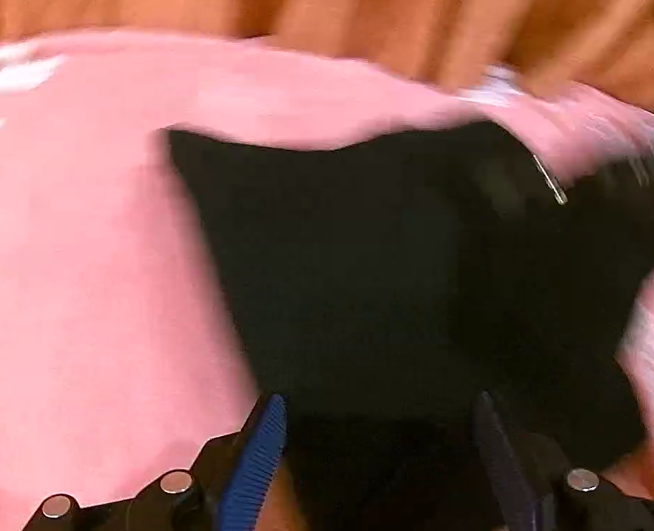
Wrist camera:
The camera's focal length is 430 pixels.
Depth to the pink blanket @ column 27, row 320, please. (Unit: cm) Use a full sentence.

From where the picture was taken, the pink blanket @ column 27, row 320 is about 17.9 centimetres away.

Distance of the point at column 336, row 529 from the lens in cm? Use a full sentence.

The point at column 336, row 529 sits 14.7 centimetres from the camera.

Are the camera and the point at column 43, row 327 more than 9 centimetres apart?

Yep.

